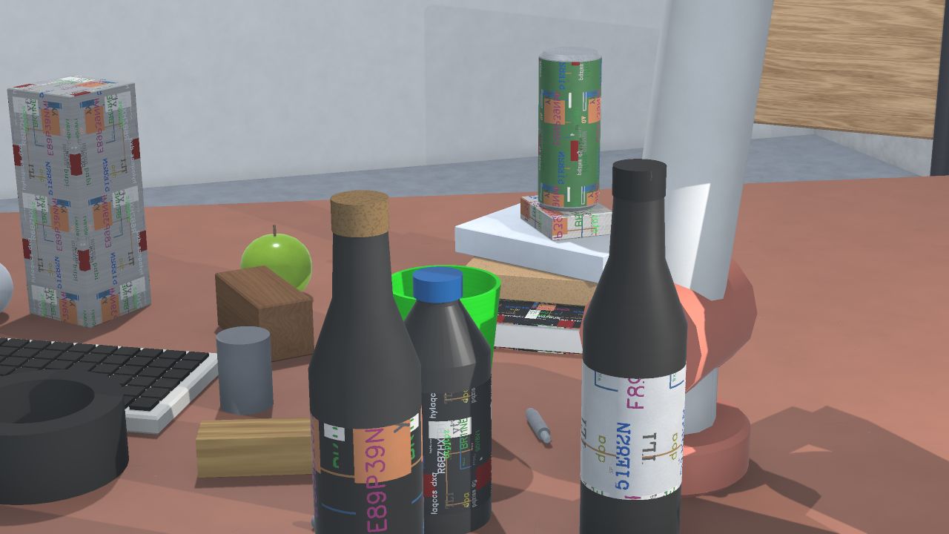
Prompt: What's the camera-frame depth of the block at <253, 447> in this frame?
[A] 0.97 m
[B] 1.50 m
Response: A

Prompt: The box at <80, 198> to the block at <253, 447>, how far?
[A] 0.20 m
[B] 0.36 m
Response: B

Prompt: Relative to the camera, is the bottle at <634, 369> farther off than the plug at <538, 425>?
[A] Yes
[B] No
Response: B

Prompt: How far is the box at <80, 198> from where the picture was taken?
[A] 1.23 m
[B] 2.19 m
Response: A

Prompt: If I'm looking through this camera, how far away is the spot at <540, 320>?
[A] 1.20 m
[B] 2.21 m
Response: A

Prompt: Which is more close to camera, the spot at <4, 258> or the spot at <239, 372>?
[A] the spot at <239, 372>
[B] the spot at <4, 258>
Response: A

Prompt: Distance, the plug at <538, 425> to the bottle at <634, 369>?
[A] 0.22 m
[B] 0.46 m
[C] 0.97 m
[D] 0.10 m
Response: A

